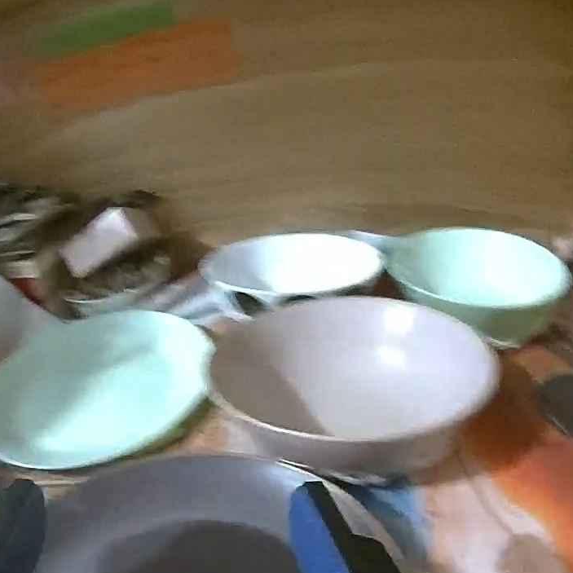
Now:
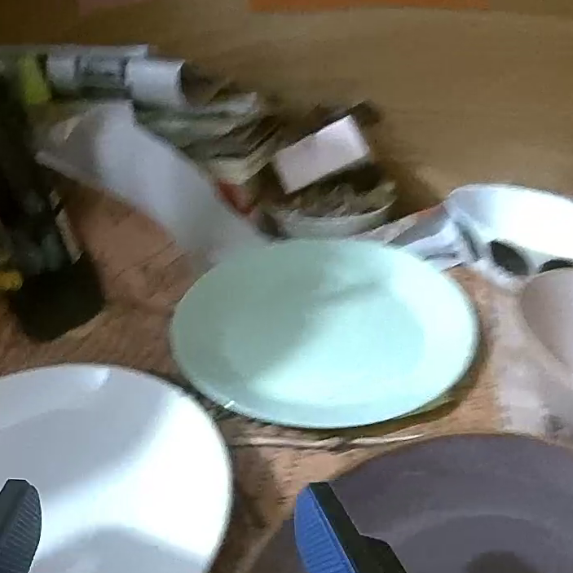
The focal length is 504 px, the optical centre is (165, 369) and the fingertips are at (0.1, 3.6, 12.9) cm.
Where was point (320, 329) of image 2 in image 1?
[94, 389]
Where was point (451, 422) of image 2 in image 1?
[178, 450]
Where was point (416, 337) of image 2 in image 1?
[166, 384]
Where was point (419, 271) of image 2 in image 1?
[180, 328]
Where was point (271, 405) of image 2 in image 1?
[43, 455]
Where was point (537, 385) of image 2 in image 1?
[253, 410]
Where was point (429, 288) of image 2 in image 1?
[184, 342]
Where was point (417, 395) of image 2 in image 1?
[154, 432]
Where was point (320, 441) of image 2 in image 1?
[77, 478]
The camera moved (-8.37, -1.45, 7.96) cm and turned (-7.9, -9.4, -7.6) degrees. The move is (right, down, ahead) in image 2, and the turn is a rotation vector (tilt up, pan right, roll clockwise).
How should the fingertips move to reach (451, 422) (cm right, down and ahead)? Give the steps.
In image 1: (178, 450)
Lens distortion: too large to triangulate
Estimated depth ≈ 21.1 cm
Right of the camera ≈ 13.6 cm
Down from the camera ≈ 2.5 cm
Offset = (right, down, depth) − fingertips = (13.6, 2.5, 21.1) − (0.1, 3.6, 12.9) = (13.5, -1.1, 8.2) cm
Would closing now pinch that exact spot? no
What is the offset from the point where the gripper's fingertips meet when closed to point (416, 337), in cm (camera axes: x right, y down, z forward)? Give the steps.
In image 1: (166, 384)
Lens distortion: too large to triangulate
Estimated depth ≈ 26.2 cm
Right of the camera ≈ 14.3 cm
Down from the camera ≈ -1.9 cm
Offset = (right, down, depth) − fingertips = (14.3, -1.9, 26.2) − (0.1, 3.6, 12.9) = (14.2, -5.5, 13.3) cm
Would closing now pinch that exact spot? no
